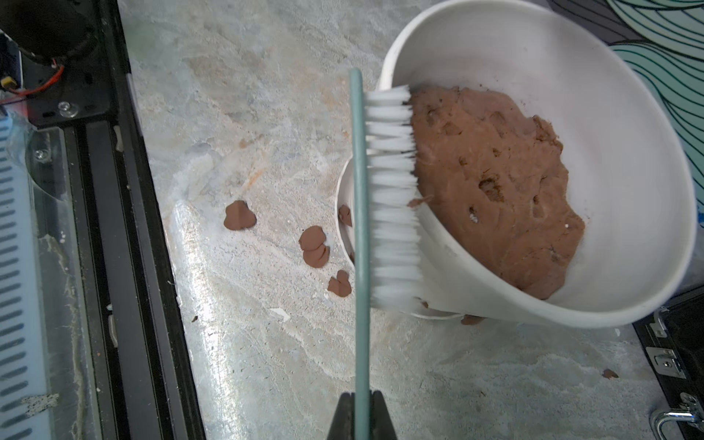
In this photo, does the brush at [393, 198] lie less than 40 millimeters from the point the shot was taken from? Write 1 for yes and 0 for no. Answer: 0
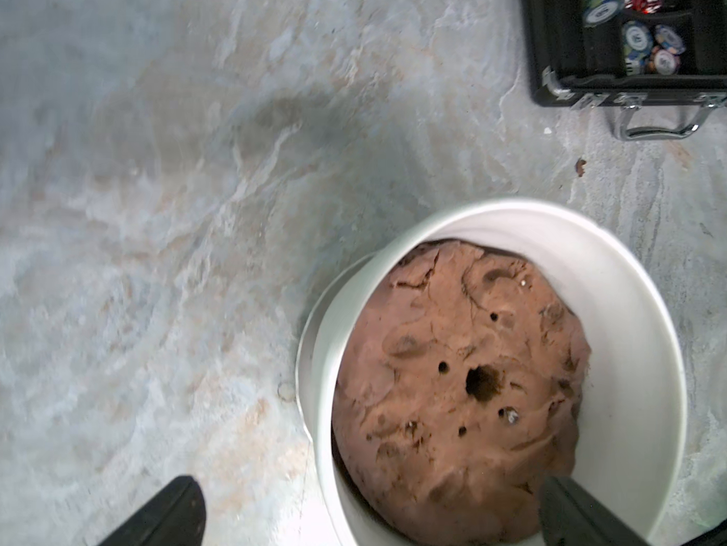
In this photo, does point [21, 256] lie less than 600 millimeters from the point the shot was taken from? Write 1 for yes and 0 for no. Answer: 1
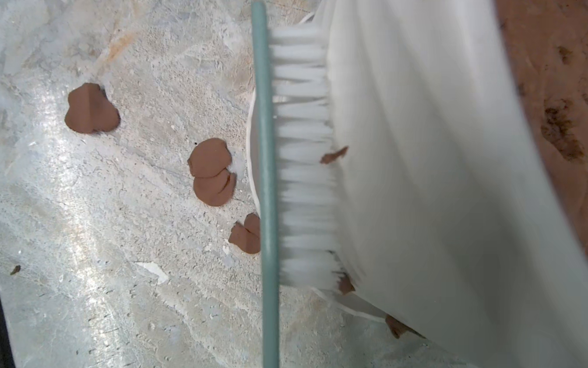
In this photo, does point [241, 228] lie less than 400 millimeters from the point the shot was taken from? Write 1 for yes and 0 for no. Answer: 1
